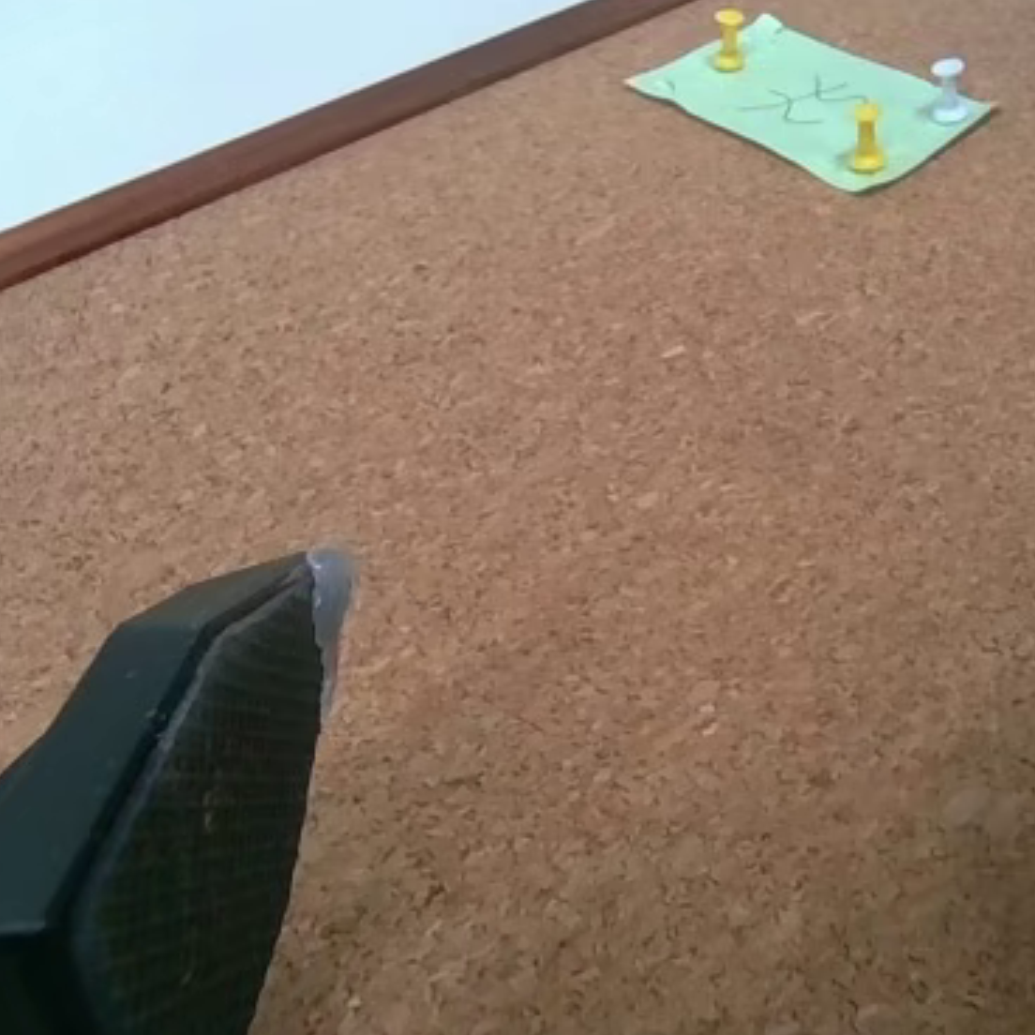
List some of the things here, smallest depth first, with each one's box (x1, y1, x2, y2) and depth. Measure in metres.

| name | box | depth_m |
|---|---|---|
| yellow push pin | [847, 101, 886, 174] | 0.226 |
| white push pin | [931, 56, 970, 124] | 0.243 |
| green paper note | [627, 14, 993, 191] | 0.253 |
| yellow push pin | [712, 8, 745, 73] | 0.265 |

